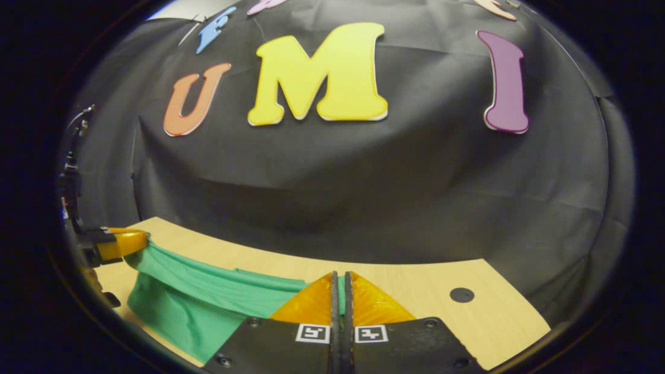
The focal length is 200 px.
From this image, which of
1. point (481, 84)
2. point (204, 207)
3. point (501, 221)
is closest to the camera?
point (481, 84)

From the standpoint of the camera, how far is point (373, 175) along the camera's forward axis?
544mm

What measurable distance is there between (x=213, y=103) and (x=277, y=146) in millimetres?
334

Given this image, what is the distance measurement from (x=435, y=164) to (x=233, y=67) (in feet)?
2.59

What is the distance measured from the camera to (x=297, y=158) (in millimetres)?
556

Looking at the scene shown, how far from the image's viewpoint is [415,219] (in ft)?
1.81

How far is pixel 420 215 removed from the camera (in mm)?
548

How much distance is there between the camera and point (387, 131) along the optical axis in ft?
1.64

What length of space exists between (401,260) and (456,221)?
0.793ft

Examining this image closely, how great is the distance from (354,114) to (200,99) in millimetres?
579

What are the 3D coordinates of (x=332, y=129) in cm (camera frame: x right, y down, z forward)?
(-0.2, -18.2, 52.2)

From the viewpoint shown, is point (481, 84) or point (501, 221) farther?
point (501, 221)

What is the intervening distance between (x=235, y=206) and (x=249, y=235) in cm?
13.4

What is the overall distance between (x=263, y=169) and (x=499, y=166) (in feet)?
2.61

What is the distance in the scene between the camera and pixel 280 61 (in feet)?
1.57

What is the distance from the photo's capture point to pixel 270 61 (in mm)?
482

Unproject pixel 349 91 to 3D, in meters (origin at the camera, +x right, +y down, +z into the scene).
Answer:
(0.043, -0.307, 0.487)

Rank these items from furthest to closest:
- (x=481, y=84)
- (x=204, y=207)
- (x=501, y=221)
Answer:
(x=204, y=207), (x=501, y=221), (x=481, y=84)

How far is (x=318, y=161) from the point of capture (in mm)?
549

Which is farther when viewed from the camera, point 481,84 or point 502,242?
point 502,242

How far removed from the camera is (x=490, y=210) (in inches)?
19.93

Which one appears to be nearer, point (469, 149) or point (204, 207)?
point (469, 149)

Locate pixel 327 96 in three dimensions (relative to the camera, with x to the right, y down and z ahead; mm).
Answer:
(-18, -291, 495)
